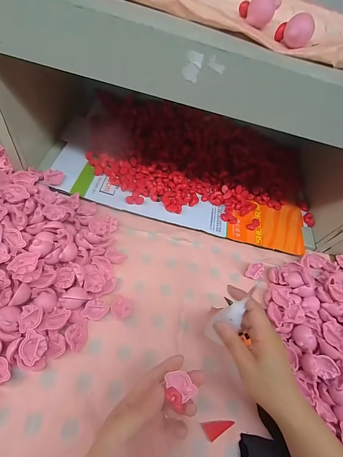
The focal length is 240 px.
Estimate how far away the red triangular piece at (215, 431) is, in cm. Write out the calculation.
Opposite edges: (200, 423), (234, 423)
Real size: about 4.3 cm
Size in the image = 234 - 200 = 34 px
Distance = focal length * real size / size in the image = 240 * 4.3 / 34 = 30.4 cm
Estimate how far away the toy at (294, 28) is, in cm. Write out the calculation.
Opposite edges: (276, 31), (314, 31)
Real size: about 4.0 cm
Size in the image = 314 - 276 = 38 px
Distance = focal length * real size / size in the image = 240 * 4.0 / 38 = 25.3 cm
